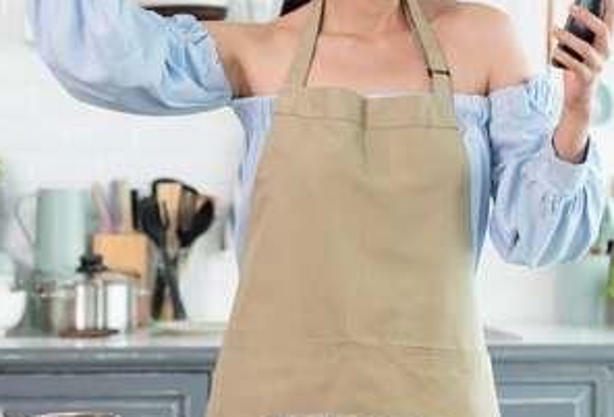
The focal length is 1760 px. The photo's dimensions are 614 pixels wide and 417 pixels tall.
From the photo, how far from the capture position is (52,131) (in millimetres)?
5373

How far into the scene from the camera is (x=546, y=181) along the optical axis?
283 cm

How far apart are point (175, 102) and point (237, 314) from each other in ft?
1.22

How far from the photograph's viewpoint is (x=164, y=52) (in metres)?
2.94

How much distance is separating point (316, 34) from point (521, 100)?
380 millimetres

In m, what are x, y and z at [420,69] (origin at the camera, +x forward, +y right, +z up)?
(3.08, 0.20, 0.24)

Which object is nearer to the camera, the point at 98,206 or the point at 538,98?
the point at 538,98

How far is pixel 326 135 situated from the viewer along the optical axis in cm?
298

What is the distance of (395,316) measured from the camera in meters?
2.94

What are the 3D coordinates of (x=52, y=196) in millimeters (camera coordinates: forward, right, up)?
(5211, -745, 37)

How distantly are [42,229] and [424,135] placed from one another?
2.46 metres

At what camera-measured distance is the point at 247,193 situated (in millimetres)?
3076

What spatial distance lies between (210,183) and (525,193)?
2592 millimetres

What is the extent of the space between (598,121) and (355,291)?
9.13 ft

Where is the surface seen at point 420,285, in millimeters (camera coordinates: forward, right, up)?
(2949, 189, -128)

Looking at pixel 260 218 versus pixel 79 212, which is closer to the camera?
pixel 260 218

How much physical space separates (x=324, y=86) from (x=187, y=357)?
5.76 feet

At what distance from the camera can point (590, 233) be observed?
116 inches

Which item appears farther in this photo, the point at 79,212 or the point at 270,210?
the point at 79,212

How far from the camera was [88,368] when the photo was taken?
464cm

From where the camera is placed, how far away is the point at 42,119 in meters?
5.36
